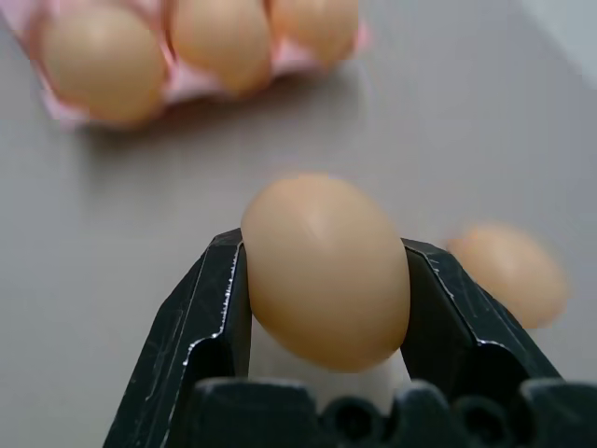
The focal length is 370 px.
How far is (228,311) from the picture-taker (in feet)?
0.204

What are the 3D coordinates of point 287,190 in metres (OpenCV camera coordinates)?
(-0.001, -0.007, 0.082)

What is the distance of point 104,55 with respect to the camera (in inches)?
4.55

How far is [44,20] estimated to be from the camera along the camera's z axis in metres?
0.125

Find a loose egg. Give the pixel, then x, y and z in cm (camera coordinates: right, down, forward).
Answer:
(325, 270), at (0.6, 0.9, 7.2)

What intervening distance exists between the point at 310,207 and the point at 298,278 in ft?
0.050

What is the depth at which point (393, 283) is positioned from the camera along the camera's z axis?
0.247ft

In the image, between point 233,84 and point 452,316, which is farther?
point 233,84

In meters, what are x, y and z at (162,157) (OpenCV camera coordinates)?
(-0.052, -0.027, 0.146)

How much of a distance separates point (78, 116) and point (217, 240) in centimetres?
8.1

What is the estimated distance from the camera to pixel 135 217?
134mm

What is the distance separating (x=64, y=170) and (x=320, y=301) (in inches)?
4.59

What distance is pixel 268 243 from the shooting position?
3.05 inches

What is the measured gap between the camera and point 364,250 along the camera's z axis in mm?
75

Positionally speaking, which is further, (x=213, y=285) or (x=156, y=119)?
(x=156, y=119)

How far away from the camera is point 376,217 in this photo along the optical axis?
83 millimetres

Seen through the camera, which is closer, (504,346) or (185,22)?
(504,346)

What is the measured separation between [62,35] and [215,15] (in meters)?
0.050
